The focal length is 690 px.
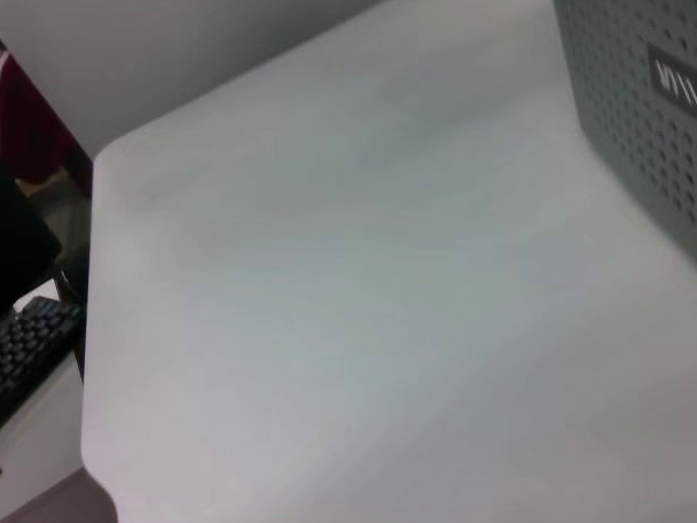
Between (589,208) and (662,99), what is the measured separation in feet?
0.339

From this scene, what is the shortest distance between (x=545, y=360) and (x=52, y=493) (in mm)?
534

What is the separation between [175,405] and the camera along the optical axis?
392 millimetres

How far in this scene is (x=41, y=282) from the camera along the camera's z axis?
0.927 metres

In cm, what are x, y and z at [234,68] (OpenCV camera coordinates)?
(-11.9, -20.2, 73.4)

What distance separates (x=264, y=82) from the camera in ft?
2.138

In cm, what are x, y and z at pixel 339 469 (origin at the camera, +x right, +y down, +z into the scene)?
(-0.4, 9.7, 32.2)

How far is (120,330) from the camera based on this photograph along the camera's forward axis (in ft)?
1.510

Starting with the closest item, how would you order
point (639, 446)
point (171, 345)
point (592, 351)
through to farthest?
point (639, 446) → point (592, 351) → point (171, 345)

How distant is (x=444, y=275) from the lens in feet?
1.263

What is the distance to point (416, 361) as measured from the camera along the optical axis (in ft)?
1.148

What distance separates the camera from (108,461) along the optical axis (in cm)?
38.2

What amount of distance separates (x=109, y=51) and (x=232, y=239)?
33.1 centimetres

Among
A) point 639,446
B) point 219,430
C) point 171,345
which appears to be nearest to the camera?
point 639,446

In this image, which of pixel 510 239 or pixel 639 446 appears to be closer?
pixel 639 446

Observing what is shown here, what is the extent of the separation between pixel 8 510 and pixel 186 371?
1.272 feet

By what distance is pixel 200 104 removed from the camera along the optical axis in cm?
66.7

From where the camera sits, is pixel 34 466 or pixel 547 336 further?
pixel 34 466

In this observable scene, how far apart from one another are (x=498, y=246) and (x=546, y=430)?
119mm

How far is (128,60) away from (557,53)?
0.433 m

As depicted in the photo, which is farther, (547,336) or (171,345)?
(171,345)

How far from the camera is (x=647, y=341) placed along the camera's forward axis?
0.310 metres

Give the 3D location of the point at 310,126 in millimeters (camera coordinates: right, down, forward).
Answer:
(-31, -108, 558)
